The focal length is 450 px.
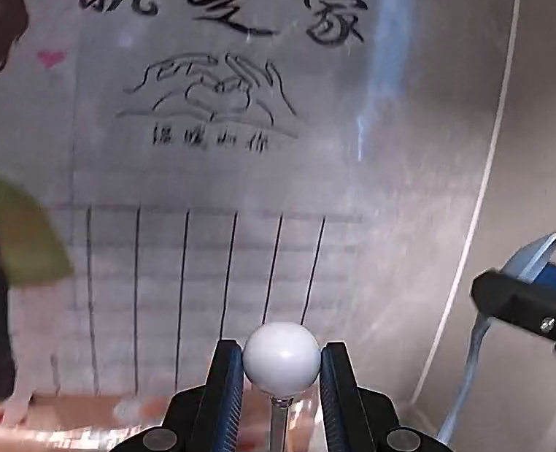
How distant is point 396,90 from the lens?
37.6 centimetres

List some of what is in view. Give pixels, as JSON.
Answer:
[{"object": "thin metal spoon", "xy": [275, 443]}]

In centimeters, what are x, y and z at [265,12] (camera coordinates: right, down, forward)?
(-1.0, -16.4, 32.0)

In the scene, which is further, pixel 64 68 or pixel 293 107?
pixel 293 107

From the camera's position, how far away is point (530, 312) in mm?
145

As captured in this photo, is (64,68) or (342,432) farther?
(64,68)

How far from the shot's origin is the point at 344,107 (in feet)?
1.21

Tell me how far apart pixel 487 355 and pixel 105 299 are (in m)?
0.39

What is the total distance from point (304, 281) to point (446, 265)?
0.17 m

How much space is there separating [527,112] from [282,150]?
0.25 m

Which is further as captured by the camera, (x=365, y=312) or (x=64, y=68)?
(x=365, y=312)

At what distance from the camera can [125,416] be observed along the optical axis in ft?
1.36

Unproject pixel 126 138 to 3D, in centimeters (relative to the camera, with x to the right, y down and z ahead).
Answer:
(-11.5, -6.7, 32.3)

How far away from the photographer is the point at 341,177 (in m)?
0.39

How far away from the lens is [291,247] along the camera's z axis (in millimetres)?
401

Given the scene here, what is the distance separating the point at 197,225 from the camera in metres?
0.37

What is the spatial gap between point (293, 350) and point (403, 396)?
1.606ft

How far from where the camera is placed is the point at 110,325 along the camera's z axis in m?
0.37
